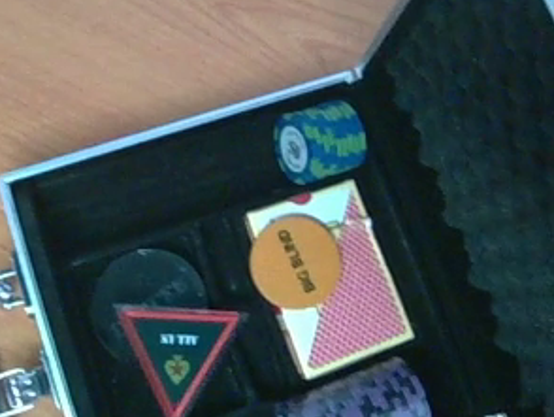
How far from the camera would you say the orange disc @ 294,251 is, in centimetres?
about 39.2 centimetres
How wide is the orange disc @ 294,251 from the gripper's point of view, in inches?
about 1.9 inches
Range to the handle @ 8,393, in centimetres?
about 36.4 centimetres
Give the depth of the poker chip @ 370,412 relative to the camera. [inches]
about 14.3 inches
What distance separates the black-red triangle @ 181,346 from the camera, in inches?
about 14.9 inches
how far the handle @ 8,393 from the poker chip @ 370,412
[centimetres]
about 17.9 centimetres
